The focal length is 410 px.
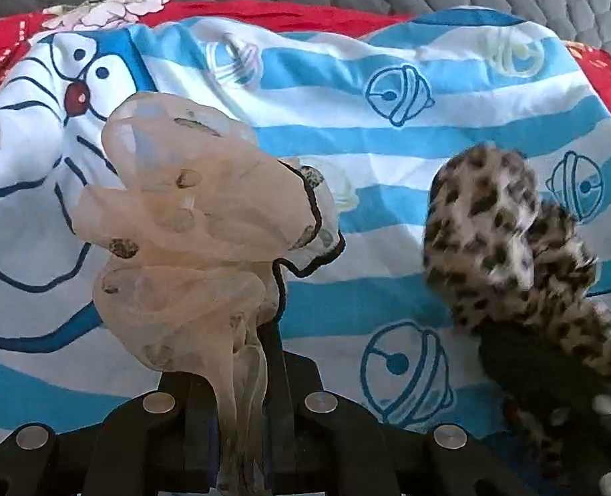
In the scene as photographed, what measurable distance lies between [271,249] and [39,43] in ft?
0.573

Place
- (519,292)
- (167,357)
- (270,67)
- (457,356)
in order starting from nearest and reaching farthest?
(167,357)
(519,292)
(457,356)
(270,67)

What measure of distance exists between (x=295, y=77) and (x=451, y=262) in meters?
0.124

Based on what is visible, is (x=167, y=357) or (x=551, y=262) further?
(x=551, y=262)

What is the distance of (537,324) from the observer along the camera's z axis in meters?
0.103

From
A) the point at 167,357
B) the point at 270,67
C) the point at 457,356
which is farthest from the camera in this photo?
the point at 270,67

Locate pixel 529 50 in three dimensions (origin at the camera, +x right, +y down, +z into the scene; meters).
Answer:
(0.127, -0.103, 0.184)

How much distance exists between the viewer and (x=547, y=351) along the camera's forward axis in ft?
0.325

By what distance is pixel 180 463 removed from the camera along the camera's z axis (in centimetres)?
6.8

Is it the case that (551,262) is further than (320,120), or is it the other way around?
(320,120)

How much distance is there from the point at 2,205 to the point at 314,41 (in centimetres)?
16.2

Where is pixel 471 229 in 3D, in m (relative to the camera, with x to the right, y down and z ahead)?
(0.047, -0.004, 0.110)

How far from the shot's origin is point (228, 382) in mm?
82

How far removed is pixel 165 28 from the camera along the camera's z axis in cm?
17.1

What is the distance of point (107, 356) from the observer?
12.1 cm

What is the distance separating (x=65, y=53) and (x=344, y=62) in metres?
0.137

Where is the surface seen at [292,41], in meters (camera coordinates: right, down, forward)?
(-0.004, -0.102, 0.187)

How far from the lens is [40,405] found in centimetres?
10.2

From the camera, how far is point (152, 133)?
0.254ft

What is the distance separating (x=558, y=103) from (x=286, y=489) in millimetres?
227

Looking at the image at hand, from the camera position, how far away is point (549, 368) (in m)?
0.096

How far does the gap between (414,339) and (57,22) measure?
1.032 feet

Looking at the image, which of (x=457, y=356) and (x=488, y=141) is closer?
(x=457, y=356)
